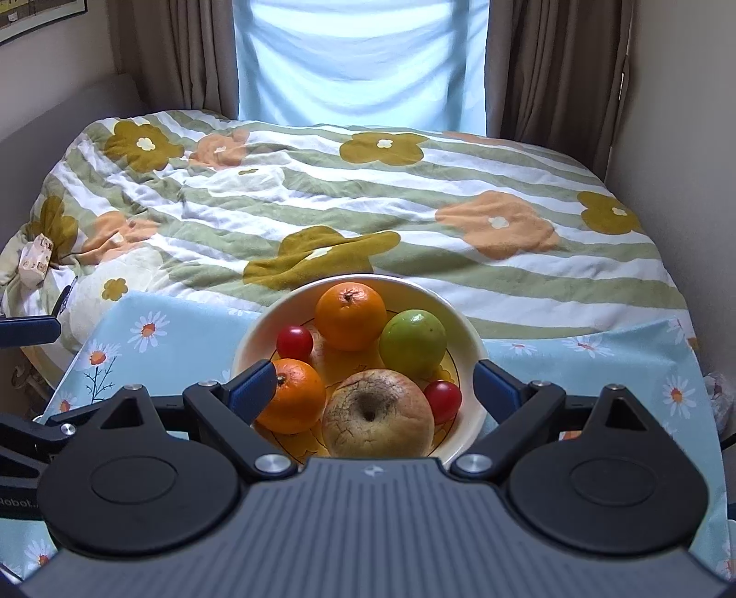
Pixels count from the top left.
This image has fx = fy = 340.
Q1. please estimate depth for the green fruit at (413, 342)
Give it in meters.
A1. Around 0.251m

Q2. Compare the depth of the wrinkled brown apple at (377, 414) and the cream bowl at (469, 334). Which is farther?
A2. The cream bowl

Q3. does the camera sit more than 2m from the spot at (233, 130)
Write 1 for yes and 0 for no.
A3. 0

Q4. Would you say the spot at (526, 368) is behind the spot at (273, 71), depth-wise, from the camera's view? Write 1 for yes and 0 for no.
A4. 0

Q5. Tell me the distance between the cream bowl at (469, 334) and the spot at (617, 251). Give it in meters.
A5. Around 0.624m

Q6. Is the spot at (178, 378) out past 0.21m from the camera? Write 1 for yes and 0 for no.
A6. 1

